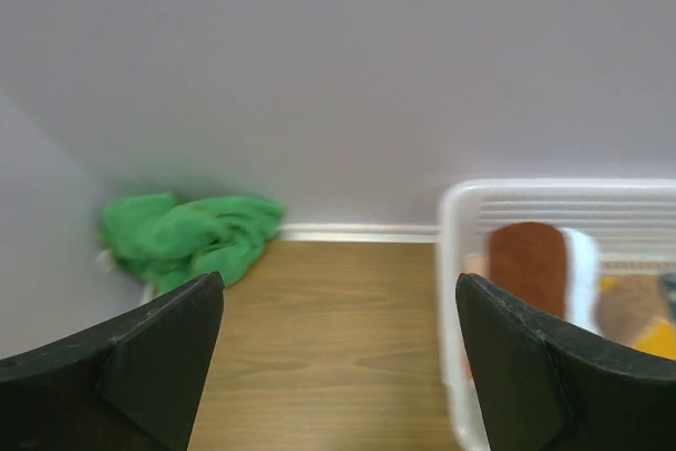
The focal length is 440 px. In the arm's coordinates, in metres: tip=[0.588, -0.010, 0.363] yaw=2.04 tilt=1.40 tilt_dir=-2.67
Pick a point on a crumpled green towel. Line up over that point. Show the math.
Crumpled green towel: pixel (188, 239)
Spot straight below the gripper: (359, 410)
Gap right in the picture ~ -0.177 m
Gap up in the picture ~ 0.159 m
Picture right, in the arm's axes = (cos(yaw), sin(yaw)) = (cos(2.04), sin(2.04)) = (-0.452, 0.892)
Picture up, in the arm's axes = (-sin(yaw), cos(yaw)) = (-0.892, -0.452)
Move = gap right * picture right + gap up * picture up = -0.177 * (-0.452, 0.892) + 0.159 * (-0.892, -0.452) = (-0.062, -0.230) m
Goal = tip + move = (0.588, -0.010) + (-0.062, -0.230) = (0.526, -0.240) m
Length of the move = sqrt((-0.062)**2 + (-0.230)**2) = 0.238 m
Lined up before the move (within 0.02 m)? 0.238 >= 0.02, so no
